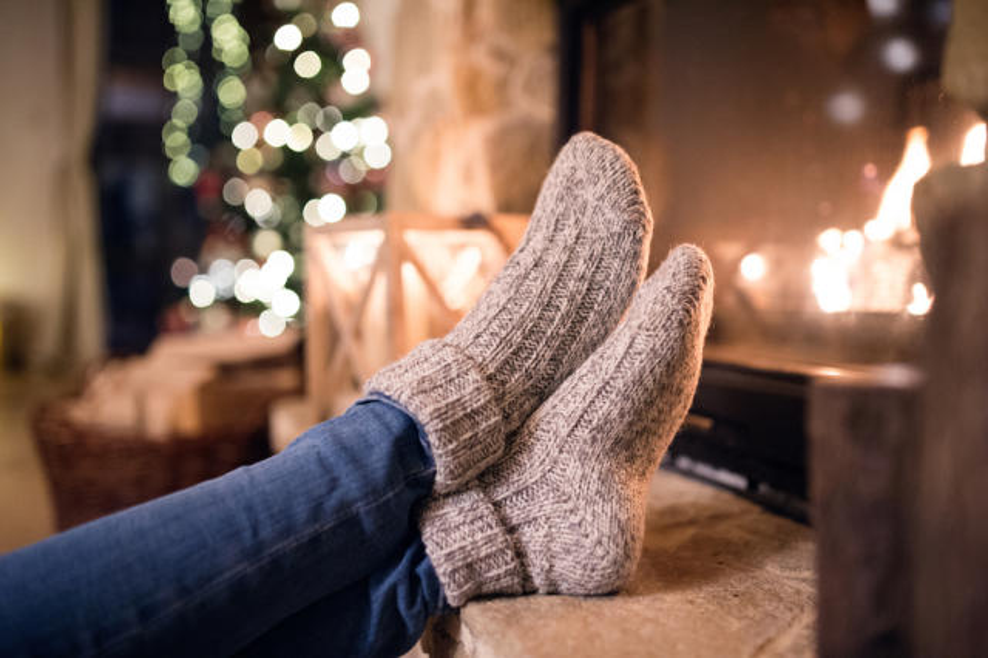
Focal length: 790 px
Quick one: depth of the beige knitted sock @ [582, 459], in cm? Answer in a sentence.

The camera sees the beige knitted sock @ [582, 459] at a depth of 53.0 cm.

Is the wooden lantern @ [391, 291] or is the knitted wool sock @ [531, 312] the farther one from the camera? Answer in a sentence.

Between the wooden lantern @ [391, 291] and the knitted wool sock @ [531, 312], the object deeper in the scene is the wooden lantern.

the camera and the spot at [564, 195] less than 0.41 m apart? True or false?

false

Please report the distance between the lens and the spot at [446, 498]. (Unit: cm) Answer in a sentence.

From the viewpoint of this photo, the spot at [446, 498] is 51.8 cm away.

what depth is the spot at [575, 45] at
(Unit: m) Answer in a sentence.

The depth of the spot at [575, 45] is 0.940 m.

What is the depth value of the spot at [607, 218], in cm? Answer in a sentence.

The distance between the lens and the spot at [607, 218] is 60.9 cm.

